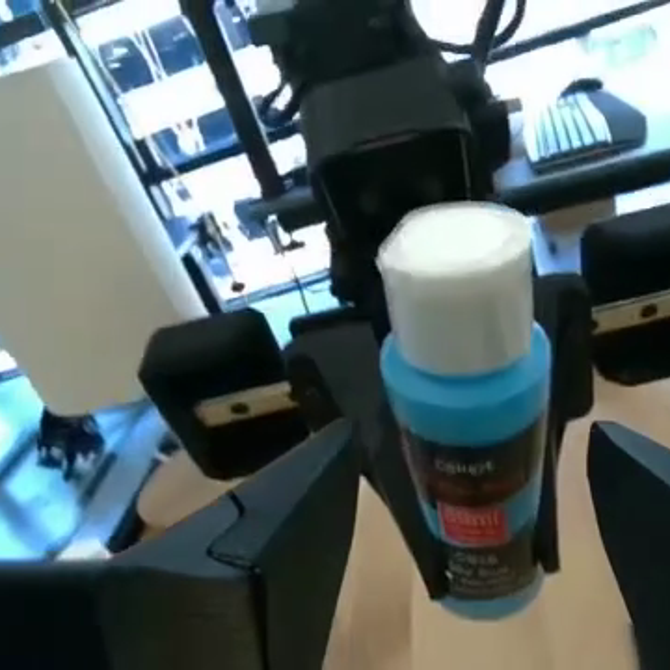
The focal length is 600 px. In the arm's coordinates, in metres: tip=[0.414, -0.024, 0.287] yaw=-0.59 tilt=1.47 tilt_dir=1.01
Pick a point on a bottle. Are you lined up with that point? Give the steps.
Bottle: pixel (458, 428)
Going straight down, the gripper lands at: (472, 445)
Offset right in the picture: about -0.001 m
Offset up in the picture: about 0.000 m
Picture right, in the arm's axes = (cos(yaw), sin(yaw)) = (cos(-0.59), sin(-0.59)) = (0.831, -0.556)
Picture up, in the arm's axes = (-sin(yaw), cos(yaw)) = (0.556, 0.831)
Move = offset right * picture right + offset up * picture up = -0.001 * (0.831, -0.556) + 0.000 * (0.556, 0.831) = (-0.001, 0.001) m
Target = tip + move = (0.414, -0.024) + (-0.001, 0.001) = (0.413, -0.023) m
Length of the move = sqrt((-0.001)^2 + 0.001^2) = 0.001 m
Lined up (within 0.02 m)? 0.001 < 0.02, so yes
